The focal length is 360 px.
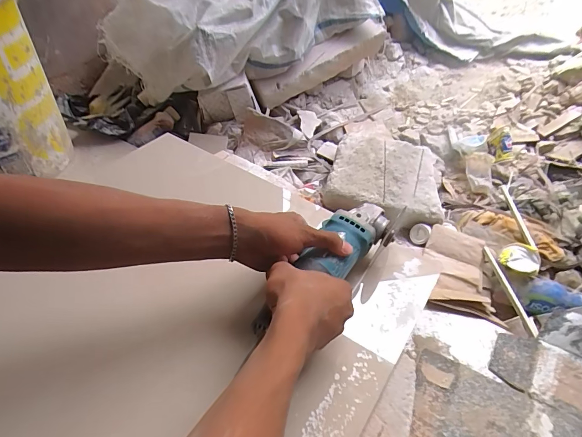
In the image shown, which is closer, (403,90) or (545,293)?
(545,293)

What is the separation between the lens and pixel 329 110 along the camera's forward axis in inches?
41.56

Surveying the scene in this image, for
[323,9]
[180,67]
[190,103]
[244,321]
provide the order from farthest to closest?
[323,9] → [190,103] → [180,67] → [244,321]

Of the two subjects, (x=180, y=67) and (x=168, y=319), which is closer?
(x=168, y=319)

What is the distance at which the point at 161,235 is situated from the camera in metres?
0.37

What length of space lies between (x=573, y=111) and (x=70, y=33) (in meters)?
1.34

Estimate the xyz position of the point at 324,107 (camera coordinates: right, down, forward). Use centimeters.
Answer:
(9.9, -32.9, 106.5)

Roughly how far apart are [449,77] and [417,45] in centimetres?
19.0

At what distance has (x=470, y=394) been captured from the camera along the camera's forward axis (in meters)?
0.49

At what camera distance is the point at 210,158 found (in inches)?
29.41

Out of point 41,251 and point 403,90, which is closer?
point 41,251

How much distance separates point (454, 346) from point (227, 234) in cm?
38.2

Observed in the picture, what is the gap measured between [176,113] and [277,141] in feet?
0.88

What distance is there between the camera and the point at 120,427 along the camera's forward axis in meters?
0.41

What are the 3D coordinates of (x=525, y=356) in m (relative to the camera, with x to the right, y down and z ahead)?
(0.337, 0.198, 0.518)

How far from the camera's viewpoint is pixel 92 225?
336mm

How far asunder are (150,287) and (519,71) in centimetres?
131.6

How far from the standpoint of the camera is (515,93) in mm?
1124

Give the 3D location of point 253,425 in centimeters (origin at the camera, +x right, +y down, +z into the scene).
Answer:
(-2.6, 14.4, 25.1)

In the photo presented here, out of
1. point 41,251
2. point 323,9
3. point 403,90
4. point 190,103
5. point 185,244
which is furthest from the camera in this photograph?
point 403,90

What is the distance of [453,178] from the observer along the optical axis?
0.92 meters

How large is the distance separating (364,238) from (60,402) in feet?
1.34

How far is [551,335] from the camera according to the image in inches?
20.49
